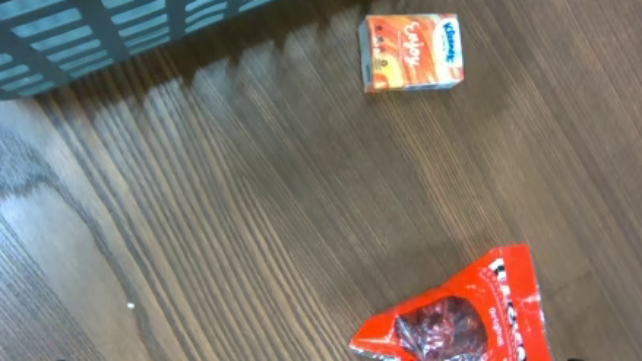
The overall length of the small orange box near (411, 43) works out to 7.6 cm.
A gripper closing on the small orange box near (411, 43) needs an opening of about 5.2 cm.
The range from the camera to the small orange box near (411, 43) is 34.6 cm.
